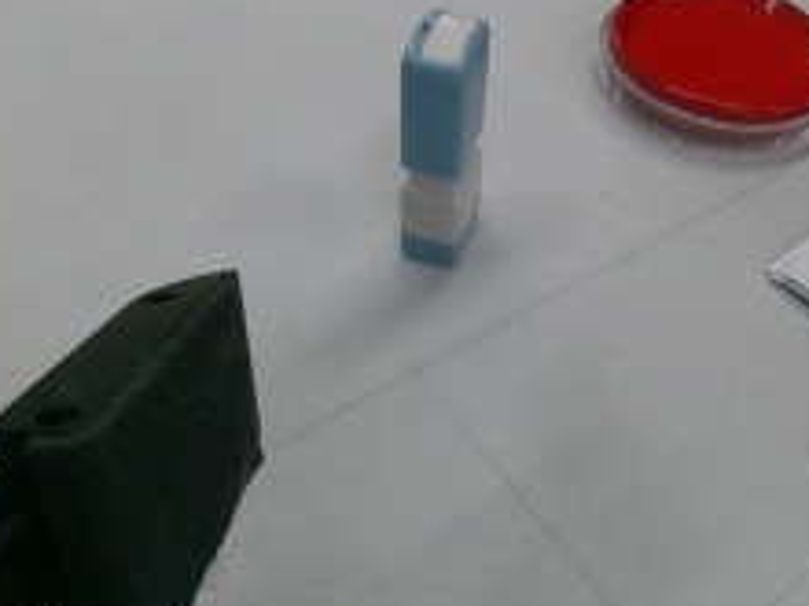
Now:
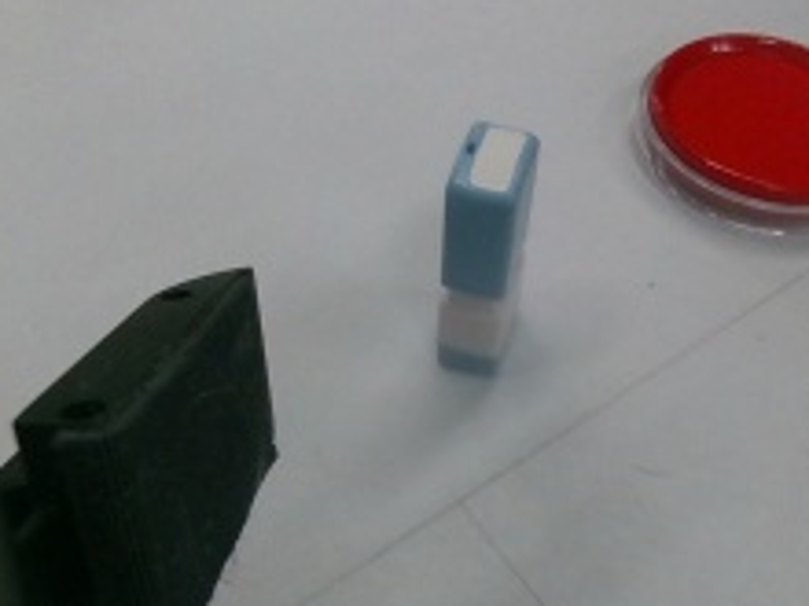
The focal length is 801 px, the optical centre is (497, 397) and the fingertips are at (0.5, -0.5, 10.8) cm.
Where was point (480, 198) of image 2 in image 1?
[431, 70]
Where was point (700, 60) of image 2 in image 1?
[656, 1]
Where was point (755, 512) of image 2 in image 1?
[697, 388]
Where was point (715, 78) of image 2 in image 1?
[670, 16]
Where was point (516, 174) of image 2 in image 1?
[466, 51]
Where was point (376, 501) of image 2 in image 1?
[339, 369]
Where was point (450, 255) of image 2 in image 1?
[408, 134]
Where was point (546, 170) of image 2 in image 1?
[511, 95]
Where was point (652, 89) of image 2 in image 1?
[612, 26]
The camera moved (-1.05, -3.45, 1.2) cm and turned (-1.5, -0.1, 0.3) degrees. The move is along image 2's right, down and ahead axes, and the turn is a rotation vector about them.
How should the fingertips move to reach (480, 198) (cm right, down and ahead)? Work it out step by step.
Same point in image 1: (431, 70)
Lens distortion: small
Corrected for the turn = (431, 70) rotated by (1.5, 0.1, -0.3) degrees = (430, 46)
Disparity in y = 46 - 198 = -152 px
Pixels from centre = 46 - 397 = -351 px
Depth = (focal length · move down - pixels from centre · move ahead) / disparity = (801 · (-3.45) - (-351) · 1.2) / (-152) = (-2763.45 - (-421.2)) / (-152) = -2342.25 / (-152) = 15.4 cm
Right of the camera = (x - centre x) · depth / focal length = (480 - 497) · 15.4 / 801 = -0.3 cm
Down from the camera = (y - centre y) · depth / focal length = (198 - 397) · 15.4 / 801 = -3.8 cm
Offset = (right, down, depth) - fingertips = (-0.3, -3.8, 15.4) - (0.5, -0.5, 10.8) = (-0.8, -3.3, 4.6) cm
If I closed now, would that point be between the fingertips? no
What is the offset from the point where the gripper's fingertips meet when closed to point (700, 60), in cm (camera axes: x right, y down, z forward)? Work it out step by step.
Same point in image 1: (656, 1)
Lens distortion: small
Corrected for the turn = (656, 1) rotated by (1.5, 0.1, -0.3) degrees = (657, -26)
Disparity in y = -26 - 60 = -86 px
Pixels from centre = -26 - 397 = -423 px
Depth = (focal length · move down - pixels from centre · move ahead) / disparity = (801 · (-3.45) - (-423) · 1.2) / (-86) = (-2763.45 - (-507.6)) / (-86) = -2255.85 / (-86) = 26.2 cm
Right of the camera = (x - centre x) · depth / focal length = (700 - 497) · 26.2 / 801 = 6.6 cm
Down from the camera = (y - centre y) · depth / focal length = (60 - 397) · 26.2 / 801 = -11.0 cm
Offset = (right, down, depth) - fingertips = (6.6, -11.0, 26.2) - (0.5, -0.5, 10.8) = (6.1, -10.5, 15.4) cm
If I closed now, would that point be between the fingertips? no
